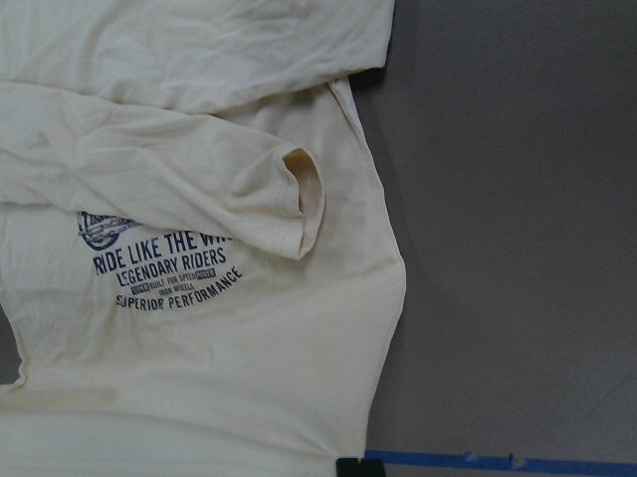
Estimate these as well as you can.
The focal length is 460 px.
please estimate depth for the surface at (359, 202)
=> 12.9 inches
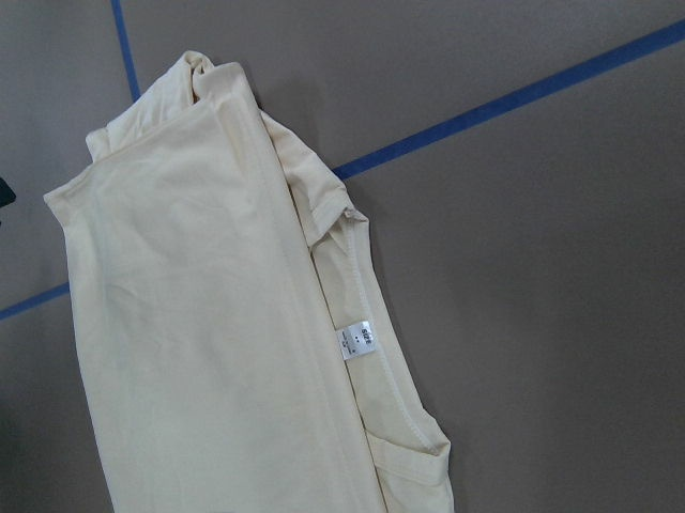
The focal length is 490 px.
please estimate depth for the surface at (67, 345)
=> 18.4 inches
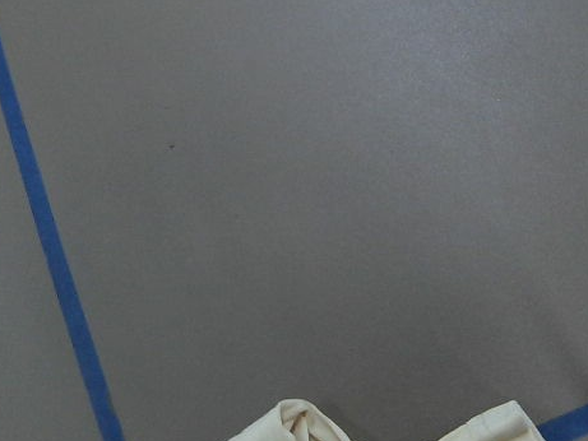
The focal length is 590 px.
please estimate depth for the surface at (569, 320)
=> 8.9 inches
